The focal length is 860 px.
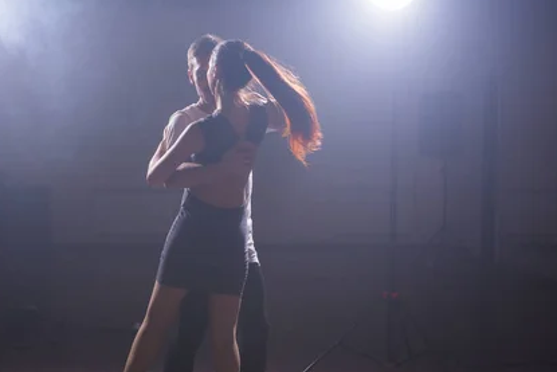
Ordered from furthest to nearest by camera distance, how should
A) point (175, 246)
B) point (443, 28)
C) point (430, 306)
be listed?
point (443, 28) > point (430, 306) > point (175, 246)

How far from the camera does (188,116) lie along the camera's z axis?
9.32 ft

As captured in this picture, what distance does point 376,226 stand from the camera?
21.6ft

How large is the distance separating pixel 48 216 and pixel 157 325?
11.0 feet

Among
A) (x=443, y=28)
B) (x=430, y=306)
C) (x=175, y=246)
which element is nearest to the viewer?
(x=175, y=246)

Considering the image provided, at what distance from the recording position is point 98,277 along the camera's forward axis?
5.79 m

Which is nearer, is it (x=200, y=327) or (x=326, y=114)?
(x=200, y=327)

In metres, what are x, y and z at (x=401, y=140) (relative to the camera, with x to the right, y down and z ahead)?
(0.97, -0.36, 6.75)

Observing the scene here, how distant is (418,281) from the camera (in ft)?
20.1

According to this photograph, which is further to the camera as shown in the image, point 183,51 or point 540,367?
point 183,51

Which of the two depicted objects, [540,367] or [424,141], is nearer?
[540,367]

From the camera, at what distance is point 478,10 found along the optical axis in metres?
6.66

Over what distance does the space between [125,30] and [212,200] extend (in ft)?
11.8

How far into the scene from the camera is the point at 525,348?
185 inches

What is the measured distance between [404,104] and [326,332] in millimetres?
2268

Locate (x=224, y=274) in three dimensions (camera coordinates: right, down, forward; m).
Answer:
(-0.17, 0.29, 2.75)

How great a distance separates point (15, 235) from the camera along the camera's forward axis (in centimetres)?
572

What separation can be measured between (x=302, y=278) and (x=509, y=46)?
2521 mm

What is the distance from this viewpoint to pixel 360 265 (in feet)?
20.6

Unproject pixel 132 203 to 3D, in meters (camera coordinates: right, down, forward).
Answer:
(-1.06, 0.13, 6.15)

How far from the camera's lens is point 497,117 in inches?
252

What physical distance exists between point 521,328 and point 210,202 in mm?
2998

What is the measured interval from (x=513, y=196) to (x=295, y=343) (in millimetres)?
2720
